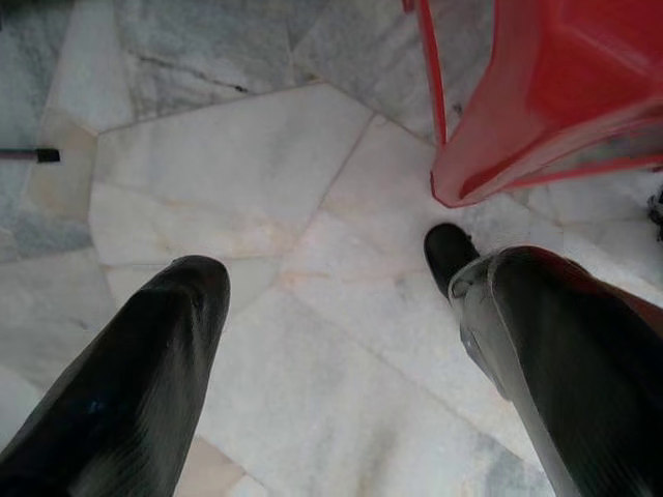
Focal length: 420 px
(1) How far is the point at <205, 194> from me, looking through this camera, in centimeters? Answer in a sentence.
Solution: The range from the camera to the point at <205, 194> is 69 centimeters.
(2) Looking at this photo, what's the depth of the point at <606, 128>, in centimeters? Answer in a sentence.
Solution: In this image, the depth of the point at <606, 128> is roughly 20 centimeters.
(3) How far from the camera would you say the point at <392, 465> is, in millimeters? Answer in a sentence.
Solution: The camera sees the point at <392, 465> at a depth of 672 millimeters.
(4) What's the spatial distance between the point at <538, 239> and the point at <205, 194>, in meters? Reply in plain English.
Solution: Straight-line distance, the point at <538, 239> to the point at <205, 194>: 0.52 meters.
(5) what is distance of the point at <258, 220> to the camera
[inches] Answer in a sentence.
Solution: The point at <258, 220> sits 27 inches from the camera.
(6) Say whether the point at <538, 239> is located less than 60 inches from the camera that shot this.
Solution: yes
